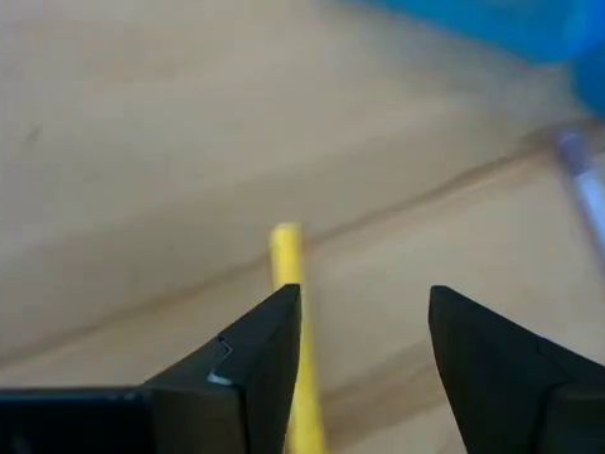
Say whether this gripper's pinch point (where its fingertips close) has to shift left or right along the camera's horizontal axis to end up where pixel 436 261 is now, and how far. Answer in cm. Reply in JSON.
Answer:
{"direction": "right", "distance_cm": 4.0}

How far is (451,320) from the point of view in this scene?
0.283 ft

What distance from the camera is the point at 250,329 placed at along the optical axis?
77 millimetres

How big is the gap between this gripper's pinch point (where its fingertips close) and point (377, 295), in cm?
5.8

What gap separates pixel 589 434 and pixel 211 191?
0.132 m

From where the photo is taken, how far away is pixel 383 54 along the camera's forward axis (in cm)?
17.7

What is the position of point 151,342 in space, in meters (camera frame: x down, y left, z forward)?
(0.040, 0.052, 0.143)

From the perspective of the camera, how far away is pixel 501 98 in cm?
18.9

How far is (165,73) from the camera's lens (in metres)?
0.155

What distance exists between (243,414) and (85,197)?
0.114 meters

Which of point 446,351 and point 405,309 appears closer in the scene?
point 446,351

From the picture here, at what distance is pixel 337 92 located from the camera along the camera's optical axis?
17.0cm

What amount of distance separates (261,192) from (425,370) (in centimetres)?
9.9

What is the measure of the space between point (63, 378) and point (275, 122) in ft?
0.379

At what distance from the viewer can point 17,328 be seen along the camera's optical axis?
0.135 meters

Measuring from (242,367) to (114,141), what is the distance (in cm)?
11.5

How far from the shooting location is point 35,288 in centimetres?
13.8

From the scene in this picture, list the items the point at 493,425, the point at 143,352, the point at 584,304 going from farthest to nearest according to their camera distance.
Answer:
the point at 584,304 > the point at 143,352 > the point at 493,425

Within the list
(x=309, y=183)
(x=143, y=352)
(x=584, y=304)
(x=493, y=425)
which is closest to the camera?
(x=493, y=425)

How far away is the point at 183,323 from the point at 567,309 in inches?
6.79

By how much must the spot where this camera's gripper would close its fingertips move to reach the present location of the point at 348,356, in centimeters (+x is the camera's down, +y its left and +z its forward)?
(3.0, -0.1, 5.0)

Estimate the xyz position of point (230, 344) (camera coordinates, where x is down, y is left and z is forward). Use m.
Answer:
(0.020, 0.012, 0.071)

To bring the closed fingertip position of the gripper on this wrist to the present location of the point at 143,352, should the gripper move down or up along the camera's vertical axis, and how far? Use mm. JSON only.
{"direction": "down", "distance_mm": 23}

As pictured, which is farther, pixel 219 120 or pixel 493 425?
pixel 219 120

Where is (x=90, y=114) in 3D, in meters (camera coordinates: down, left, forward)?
(-0.039, 0.074, 0.147)

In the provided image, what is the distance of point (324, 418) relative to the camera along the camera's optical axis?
154mm

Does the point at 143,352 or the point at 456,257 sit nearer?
the point at 143,352
